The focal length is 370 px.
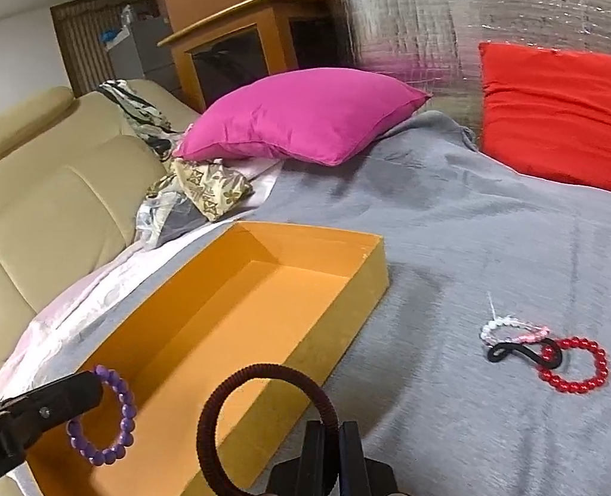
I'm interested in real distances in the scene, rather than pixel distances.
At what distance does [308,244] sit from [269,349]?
5.15 inches

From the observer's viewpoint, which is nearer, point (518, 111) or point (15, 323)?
point (15, 323)

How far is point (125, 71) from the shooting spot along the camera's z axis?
3544 millimetres

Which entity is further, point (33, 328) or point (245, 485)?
point (33, 328)

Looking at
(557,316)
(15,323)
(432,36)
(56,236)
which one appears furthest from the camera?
(432,36)

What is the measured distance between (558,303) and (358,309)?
205 millimetres

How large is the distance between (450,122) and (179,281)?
22.30 inches

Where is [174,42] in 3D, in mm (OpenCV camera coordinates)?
(-406, -673, 982)

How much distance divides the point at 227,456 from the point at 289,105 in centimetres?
52.5

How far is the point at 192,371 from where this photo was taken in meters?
0.33

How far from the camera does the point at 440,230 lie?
0.46 metres

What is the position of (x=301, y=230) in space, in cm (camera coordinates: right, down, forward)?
(-0.5, -2.0, 40.7)

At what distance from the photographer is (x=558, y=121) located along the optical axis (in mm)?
627

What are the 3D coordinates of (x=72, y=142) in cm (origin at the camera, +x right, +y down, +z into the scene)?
(-56.2, -29.4, 74.9)

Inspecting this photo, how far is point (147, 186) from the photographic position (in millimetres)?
776

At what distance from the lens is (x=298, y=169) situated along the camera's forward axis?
2.195ft

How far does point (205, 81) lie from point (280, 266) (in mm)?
873

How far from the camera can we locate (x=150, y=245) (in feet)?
2.19

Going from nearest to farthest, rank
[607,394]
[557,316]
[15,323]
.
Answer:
[607,394]
[557,316]
[15,323]

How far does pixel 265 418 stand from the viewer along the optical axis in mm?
230

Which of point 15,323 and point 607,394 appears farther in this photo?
point 15,323

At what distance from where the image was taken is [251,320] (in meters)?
0.38

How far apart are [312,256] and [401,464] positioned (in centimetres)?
25.4
